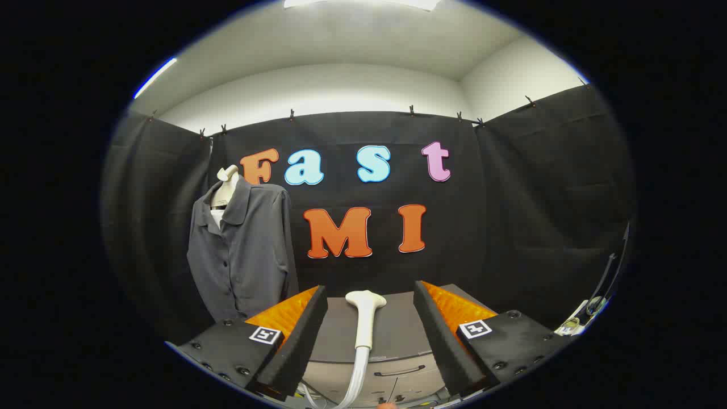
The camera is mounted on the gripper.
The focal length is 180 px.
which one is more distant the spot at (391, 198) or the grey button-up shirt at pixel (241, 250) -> the spot at (391, 198)
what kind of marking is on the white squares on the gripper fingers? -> black fiducial-style marker patterns
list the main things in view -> grey shirt on a hanger, colored letters, black curtains, white handheld tool with hose, cabinet, gripper fingers
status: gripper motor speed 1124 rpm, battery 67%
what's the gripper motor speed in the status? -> The gripper motor speed is 1124 rpm.
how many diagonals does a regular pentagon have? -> five
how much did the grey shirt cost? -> can't tell from the photo
